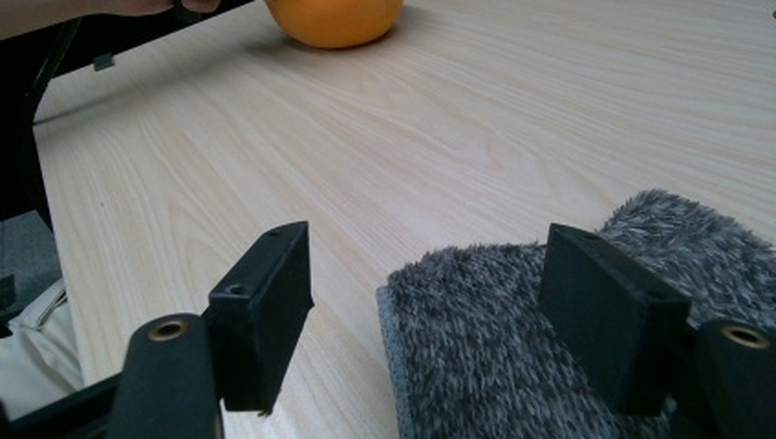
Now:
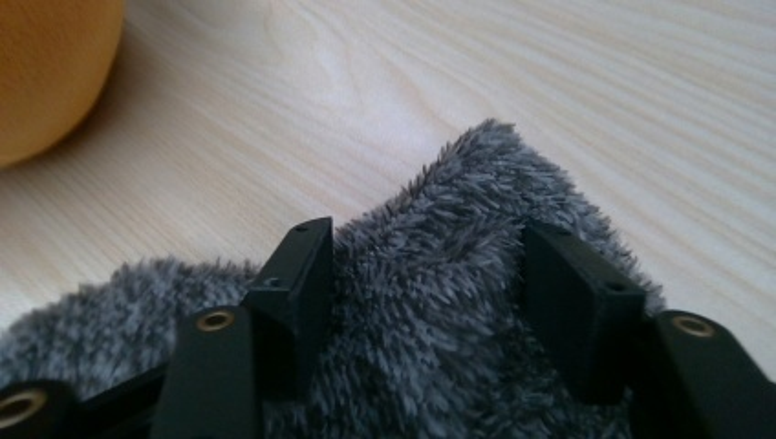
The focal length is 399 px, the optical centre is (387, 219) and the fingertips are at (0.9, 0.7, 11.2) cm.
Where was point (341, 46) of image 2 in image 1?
[539, 161]
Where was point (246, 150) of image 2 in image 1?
[481, 216]
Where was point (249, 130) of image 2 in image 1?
[482, 204]
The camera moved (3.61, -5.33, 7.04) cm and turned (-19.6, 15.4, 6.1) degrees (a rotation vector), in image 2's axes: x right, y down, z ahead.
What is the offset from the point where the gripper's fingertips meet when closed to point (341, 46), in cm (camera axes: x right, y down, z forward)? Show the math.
In image 1: (539, 161)
Lens distortion: small
Corrected for the turn = (539, 161) rotated by (19.6, -15.4, -6.1) degrees = (420, 5)
Parallax in x = 420 - 341 = 79 px
Pixels from centre = 420 - 387 = 33 px
Depth = (focal length * move right - pixels from centre * move ahead) / parallax = (399 * 3.61 - 33 * 7.04) / 79 = (1440.39 - 232.32) / 79 = 1208.07 / 79 = 15.3 cm
Right of the camera = (x - centre x) * depth / focal length = (341 - 387) * 15.3 / 399 = -1.8 cm
Down from the camera = (y - centre y) * depth / focal length = (46 - 219) * 15.3 / 399 = -6.6 cm
From the fingertips = (right, down, depth) - fingertips = (-1.8, -6.6, 15.3) - (0.9, 0.7, 11.2) = (-2.7, -7.3, 4.1) cm
Between the fingers? no
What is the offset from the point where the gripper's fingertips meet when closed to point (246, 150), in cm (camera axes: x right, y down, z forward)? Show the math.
In image 1: (481, 216)
Lens distortion: small
Corrected for the turn = (481, 216) rotated by (19.6, -15.4, -6.1) degrees = (365, 70)
Parallax in x = 365 - 246 = 119 px
Pixels from centre = 365 - 387 = -22 px
Depth = (focal length * move right - pixels from centre * move ahead) / parallax = (399 * 3.61 - (-22) * 7.04) / 119 = (1440.39 - (-154.88)) / 119 = 1595.27 / 119 = 13.4 cm
Right of the camera = (x - centre x) * depth / focal length = (246 - 387) * 13.4 / 399 = -4.7 cm
Down from the camera = (y - centre y) * depth / focal length = (150 - 219) * 13.4 / 399 = -2.3 cm
From the fingertips = (right, down, depth) - fingertips = (-4.7, -2.3, 13.4) - (0.9, 0.7, 11.2) = (-5.6, -3.0, 2.2) cm
Between the fingers? no
